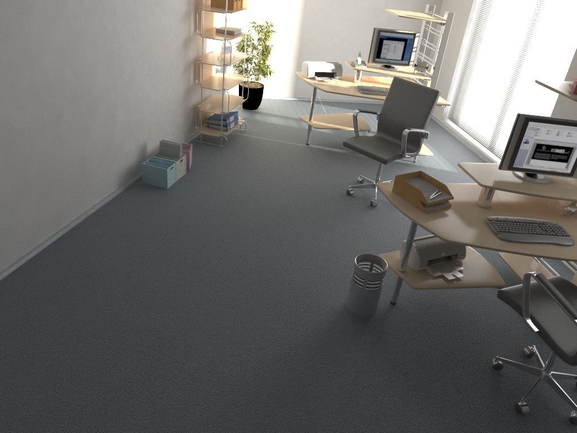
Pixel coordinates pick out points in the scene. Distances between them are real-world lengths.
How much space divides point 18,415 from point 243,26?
5.51m

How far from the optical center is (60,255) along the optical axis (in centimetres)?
349

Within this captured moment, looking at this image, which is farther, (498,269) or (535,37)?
(535,37)

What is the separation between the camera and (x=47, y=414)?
2.41m

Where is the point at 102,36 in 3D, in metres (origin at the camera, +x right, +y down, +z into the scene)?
(-1.36, -1.32, 3.67)

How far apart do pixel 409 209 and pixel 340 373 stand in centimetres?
106

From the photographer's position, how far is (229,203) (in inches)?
173

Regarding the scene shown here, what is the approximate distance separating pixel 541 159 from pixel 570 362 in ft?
4.38

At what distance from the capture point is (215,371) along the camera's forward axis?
2.75 metres

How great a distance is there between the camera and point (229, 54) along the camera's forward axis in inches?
214

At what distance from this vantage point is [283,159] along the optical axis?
534cm

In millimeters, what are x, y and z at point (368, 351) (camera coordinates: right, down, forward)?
(482, 810, 3000)

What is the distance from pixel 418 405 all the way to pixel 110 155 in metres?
3.01

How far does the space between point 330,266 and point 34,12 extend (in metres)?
2.54

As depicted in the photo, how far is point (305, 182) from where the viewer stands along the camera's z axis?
491cm

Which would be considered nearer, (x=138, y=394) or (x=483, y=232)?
(x=138, y=394)

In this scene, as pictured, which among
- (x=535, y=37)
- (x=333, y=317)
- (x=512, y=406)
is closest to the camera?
(x=512, y=406)

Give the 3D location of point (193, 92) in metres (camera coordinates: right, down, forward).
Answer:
(-1.02, -1.33, 5.34)

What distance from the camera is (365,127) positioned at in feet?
18.5

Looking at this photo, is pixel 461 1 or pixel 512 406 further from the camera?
pixel 461 1

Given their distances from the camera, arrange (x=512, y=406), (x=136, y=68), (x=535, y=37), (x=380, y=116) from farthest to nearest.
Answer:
(x=535, y=37)
(x=380, y=116)
(x=136, y=68)
(x=512, y=406)

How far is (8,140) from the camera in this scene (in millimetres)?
3031

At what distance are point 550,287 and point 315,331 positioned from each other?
1.35 meters
